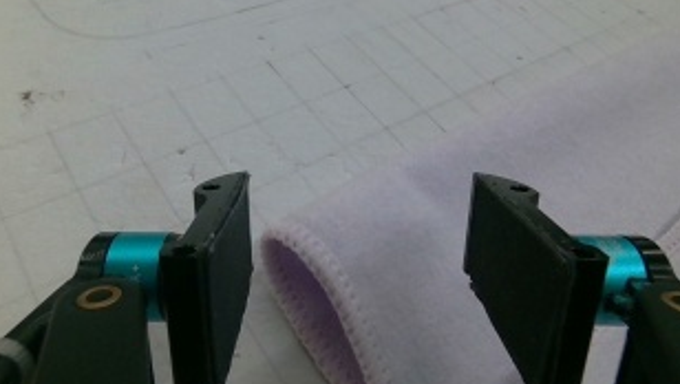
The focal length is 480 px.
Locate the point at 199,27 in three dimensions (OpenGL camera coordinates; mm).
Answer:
(-55, 64, -184)

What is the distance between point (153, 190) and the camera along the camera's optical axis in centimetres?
13.6

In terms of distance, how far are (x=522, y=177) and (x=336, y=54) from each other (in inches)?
3.35

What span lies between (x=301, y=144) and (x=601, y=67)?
0.521 ft

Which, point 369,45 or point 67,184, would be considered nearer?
point 67,184

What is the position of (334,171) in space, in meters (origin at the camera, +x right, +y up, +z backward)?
(-0.002, 0.007, -0.156)

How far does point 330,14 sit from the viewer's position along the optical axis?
208mm

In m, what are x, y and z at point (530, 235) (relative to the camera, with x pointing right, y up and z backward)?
(0.031, -0.007, -0.081)

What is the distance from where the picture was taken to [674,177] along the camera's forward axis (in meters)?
0.19

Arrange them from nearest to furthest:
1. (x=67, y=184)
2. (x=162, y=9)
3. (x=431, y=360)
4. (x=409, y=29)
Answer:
1. (x=431, y=360)
2. (x=67, y=184)
3. (x=162, y=9)
4. (x=409, y=29)

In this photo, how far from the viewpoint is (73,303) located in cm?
6.2

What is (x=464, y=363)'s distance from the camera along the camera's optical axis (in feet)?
0.33

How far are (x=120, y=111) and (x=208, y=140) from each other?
0.03 m

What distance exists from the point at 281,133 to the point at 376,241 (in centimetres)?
6.3

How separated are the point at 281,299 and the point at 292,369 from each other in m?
0.02

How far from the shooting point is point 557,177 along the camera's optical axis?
17.8 centimetres

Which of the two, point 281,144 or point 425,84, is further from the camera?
point 425,84

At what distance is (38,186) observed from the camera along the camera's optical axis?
12.8 cm

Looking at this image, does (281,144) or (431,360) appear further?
(281,144)

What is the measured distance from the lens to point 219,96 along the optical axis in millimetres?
164

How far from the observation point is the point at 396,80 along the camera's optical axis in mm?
191

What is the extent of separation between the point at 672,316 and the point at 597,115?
0.16 metres

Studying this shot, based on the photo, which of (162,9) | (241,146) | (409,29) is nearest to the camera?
(241,146)
